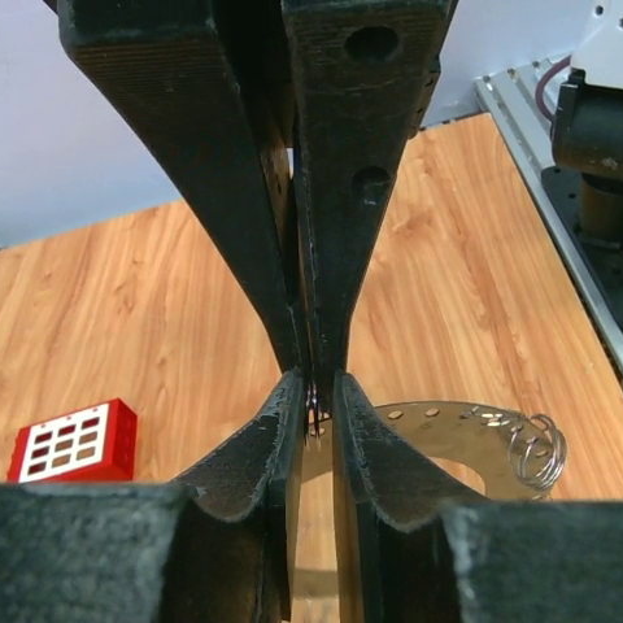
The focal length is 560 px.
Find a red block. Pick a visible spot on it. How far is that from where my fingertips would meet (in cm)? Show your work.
Where the fingertips would meet: pixel (318, 382), depth ≈ 14.9 cm
Red block: pixel (74, 448), depth ≈ 44.7 cm
Ahead = object depth − fingertip depth = 44.7 − 14.9 = 29.8 cm
Right of the fingertips ≈ -19.8 cm
Down from the fingertips ≈ 8.8 cm
Straight-line distance = √(ahead² + right² + down²) = √(29.8² + (-19.8)² + 8.8²) = 36.8 cm
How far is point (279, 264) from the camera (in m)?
0.124
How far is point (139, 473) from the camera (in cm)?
45.5
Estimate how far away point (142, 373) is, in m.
0.529
